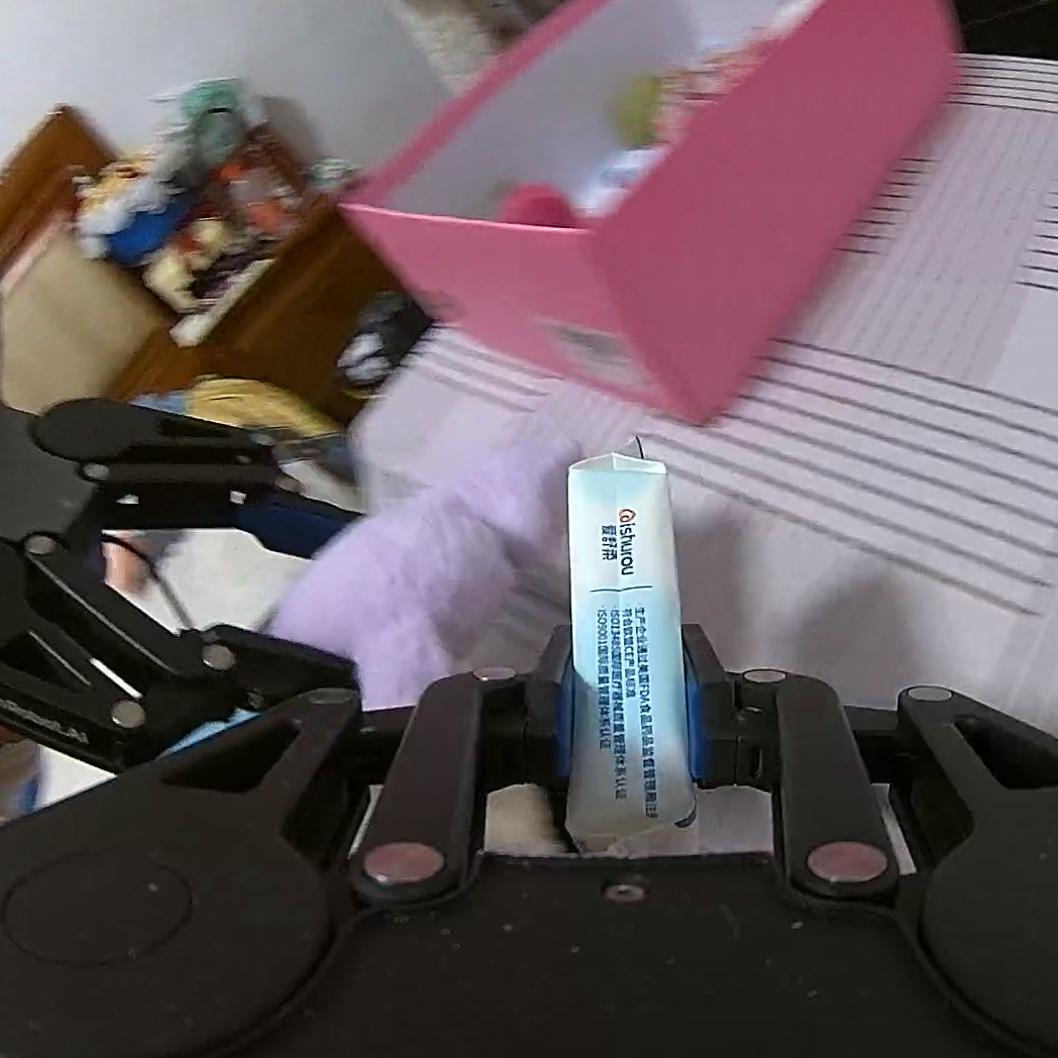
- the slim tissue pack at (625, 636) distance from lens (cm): 13.1
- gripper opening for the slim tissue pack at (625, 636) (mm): 20
